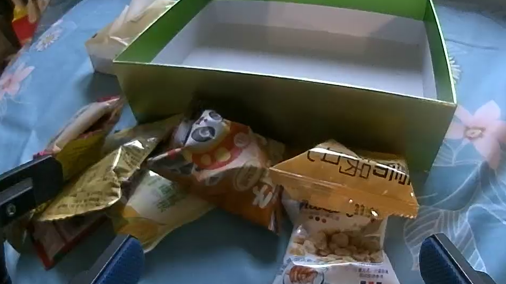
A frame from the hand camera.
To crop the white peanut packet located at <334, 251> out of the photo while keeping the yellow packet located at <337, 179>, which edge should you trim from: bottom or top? Bottom
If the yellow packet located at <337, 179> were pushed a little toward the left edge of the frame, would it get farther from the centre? No
